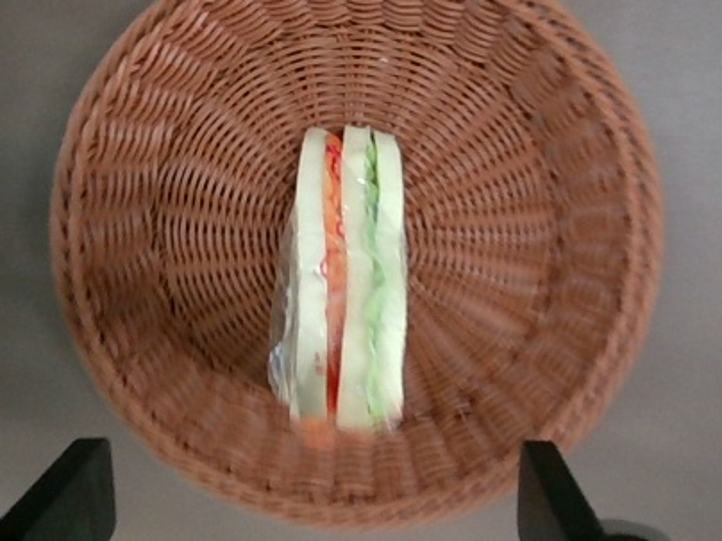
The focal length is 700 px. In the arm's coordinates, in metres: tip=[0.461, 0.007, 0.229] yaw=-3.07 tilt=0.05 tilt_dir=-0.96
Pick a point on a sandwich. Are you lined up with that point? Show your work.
Sandwich: pixel (347, 277)
Where the gripper would land: (350, 313)
Offset right in the picture ≈ -0.001 m
Offset up in the picture ≈ 0.014 m
Picture right, in the arm's axes = (cos(yaw), sin(yaw)) = (cos(-3.07), sin(-3.07)) = (-0.997, -0.072)
Picture up, in the arm's axes = (-sin(yaw), cos(yaw)) = (0.072, -0.997)
Move = offset right * picture right + offset up * picture up = -0.001 * (-0.997, -0.072) + 0.014 * (0.072, -0.997) = (0.002, -0.014) m
Goal = tip + move = (0.461, 0.007) + (0.002, -0.014) = (0.463, -0.007) m
Distance to move = sqrt(0.002^2 + (-0.014)^2) = 0.014 m
Lined up (within 0.02 m)? 0.014 < 0.02, so yes
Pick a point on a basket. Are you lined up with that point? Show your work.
Basket: pixel (154, 149)
Where the gripper would land: (350, 313)
Offset right in the picture ≈ -0.106 m
Offset up in the picture ≈ 0.070 m
Picture right, in the arm's axes = (cos(yaw), sin(yaw)) = (cos(-3.07), sin(-3.07)) = (-0.997, -0.072)
Picture up, in the arm's axes = (-sin(yaw), cos(yaw)) = (0.072, -0.997)
Move = offset right * picture right + offset up * picture up = -0.106 * (-0.997, -0.072) + 0.070 * (0.072, -0.997) = (0.111, -0.062) m
Goal = tip + move = (0.461, 0.007) + (0.111, -0.062) = (0.572, -0.055) m
Distance to move = sqrt(0.111^2 + (-0.062)^2) = 0.127 m
Lined up (within 0.02 m)? 0.127 >= 0.02, so no
